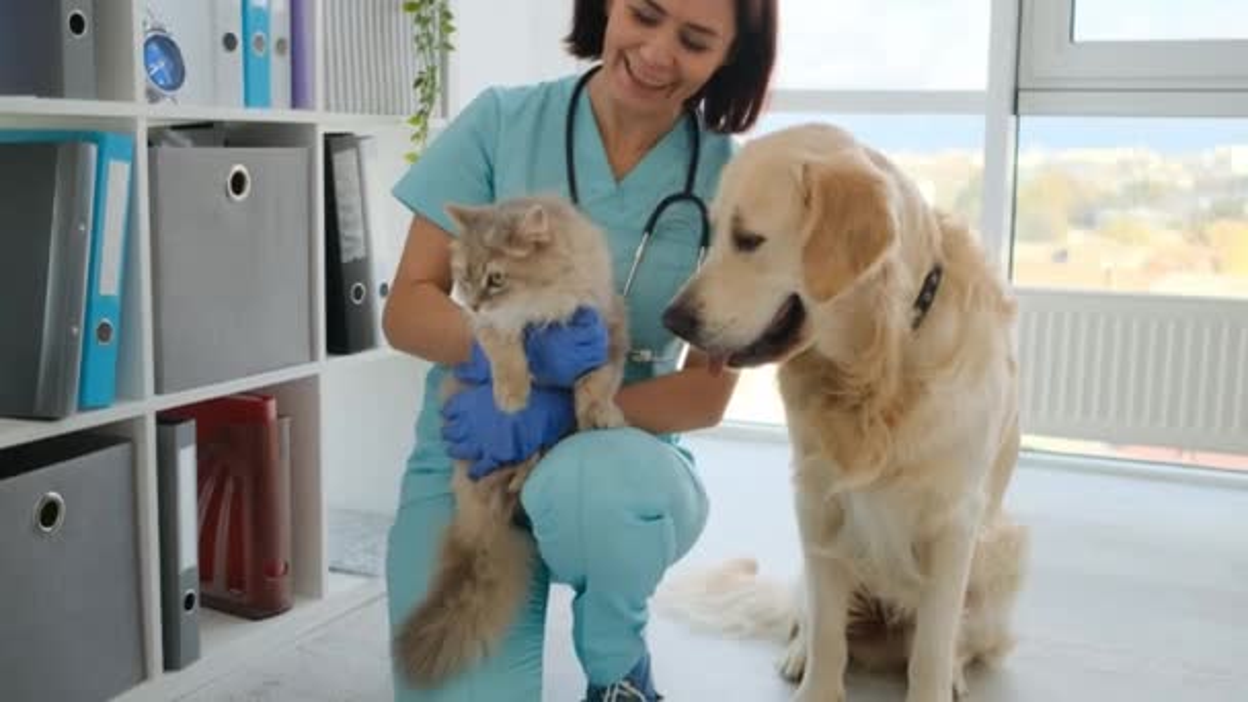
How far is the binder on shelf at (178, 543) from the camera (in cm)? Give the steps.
Opposite edges: (175, 417), (182, 669)
Actual size ≈ 39.1 cm
Size in the image = √((182 − 175)² + (669 − 417)²) = 252 px
Focal length ≈ 1150 px
Depth = focal length × actual size ÷ size in the image = 1150 × 39.1 ÷ 252 = 178.4 cm
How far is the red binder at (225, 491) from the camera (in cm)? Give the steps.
Opposite edges: (218, 398), (266, 618)
Actual size ≈ 39.8 cm
Size in the image = √((266 − 218)² + (618 − 398)²) = 225 px
Depth = focal length × actual size ÷ size in the image = 1150 × 39.8 ÷ 225 = 203.4 cm
